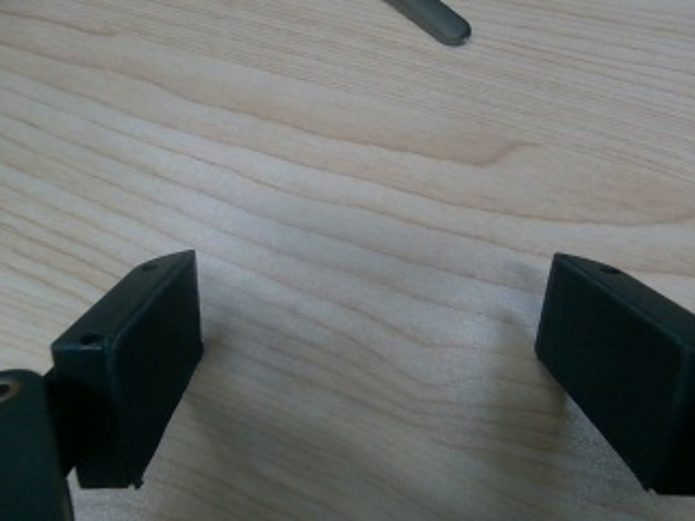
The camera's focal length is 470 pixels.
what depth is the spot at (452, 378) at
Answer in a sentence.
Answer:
In this image, the depth of the spot at (452, 378) is roughly 10.4 centimeters.
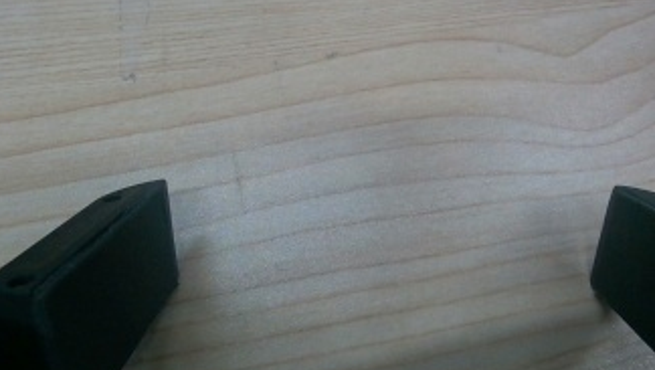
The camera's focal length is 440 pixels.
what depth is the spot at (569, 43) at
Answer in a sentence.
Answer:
In this image, the depth of the spot at (569, 43) is roughly 12.7 centimeters.
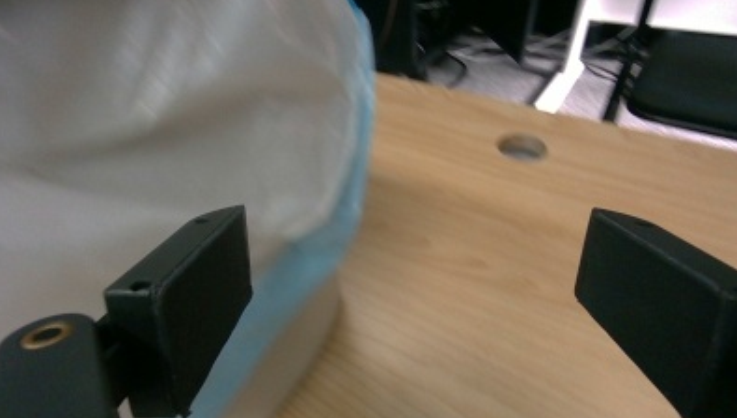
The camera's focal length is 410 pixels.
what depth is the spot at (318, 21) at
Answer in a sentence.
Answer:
In this image, the depth of the spot at (318, 21) is roughly 16.1 centimeters.
